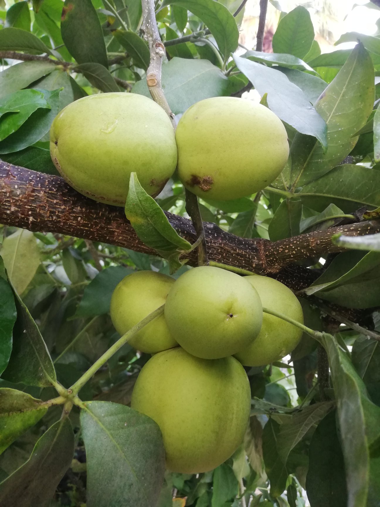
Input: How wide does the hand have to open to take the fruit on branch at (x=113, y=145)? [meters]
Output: Just about 0.079 m.
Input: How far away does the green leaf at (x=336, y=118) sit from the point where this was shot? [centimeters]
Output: Approximately 39.9 cm.
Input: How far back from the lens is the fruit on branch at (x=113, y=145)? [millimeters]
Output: About 308 mm from the camera.
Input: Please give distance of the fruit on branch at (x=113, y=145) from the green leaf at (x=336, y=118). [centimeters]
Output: It's about 19.1 cm.
